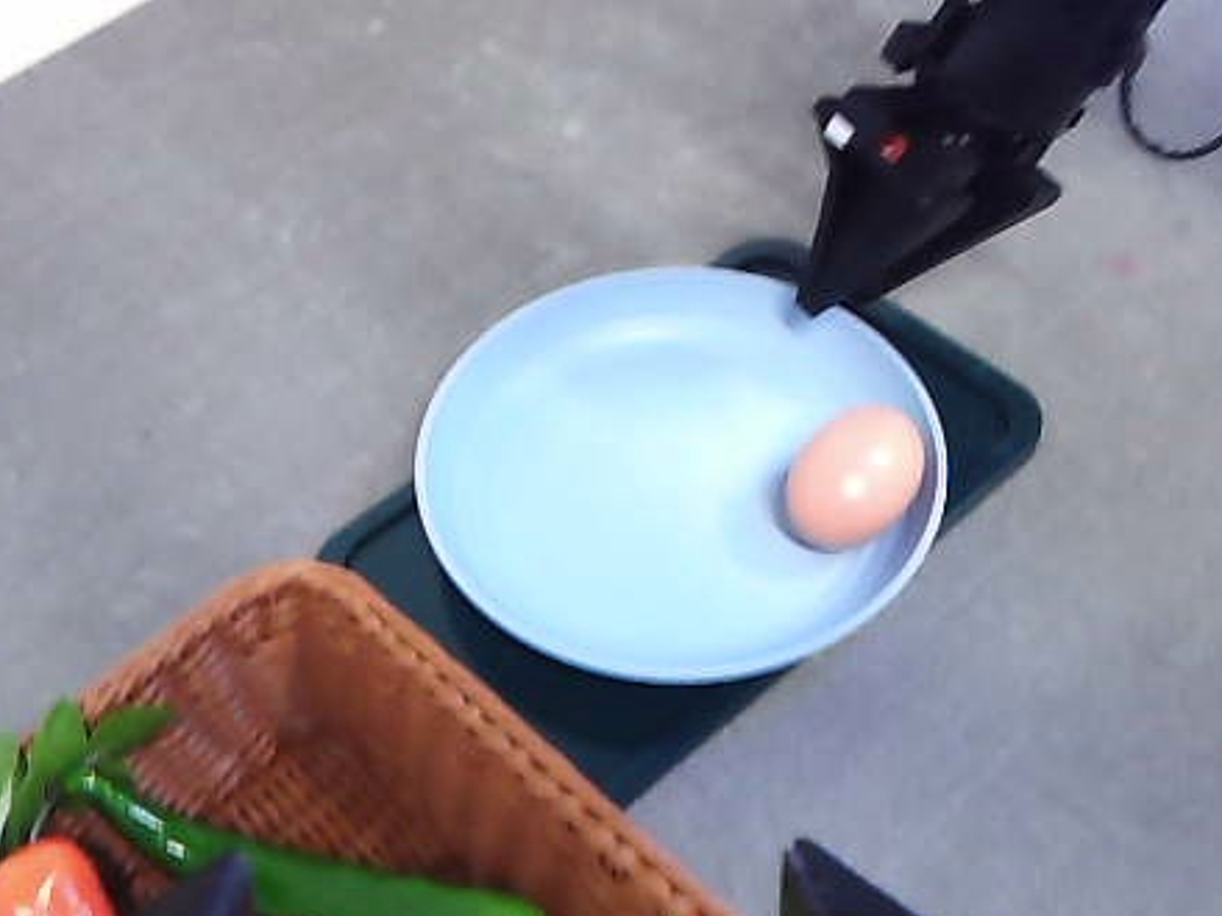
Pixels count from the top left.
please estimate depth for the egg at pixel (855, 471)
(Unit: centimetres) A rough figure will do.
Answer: 47
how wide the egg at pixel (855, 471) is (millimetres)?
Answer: 59
